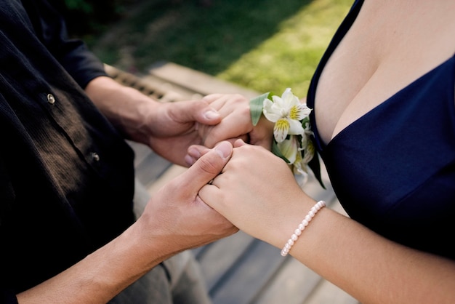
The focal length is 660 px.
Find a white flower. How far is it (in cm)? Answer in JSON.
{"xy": [286, 115], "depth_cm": 68.9}
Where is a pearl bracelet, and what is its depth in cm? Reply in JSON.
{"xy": [302, 227], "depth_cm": 60.0}
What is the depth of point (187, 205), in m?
0.65
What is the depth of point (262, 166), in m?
0.64
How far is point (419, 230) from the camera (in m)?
0.58
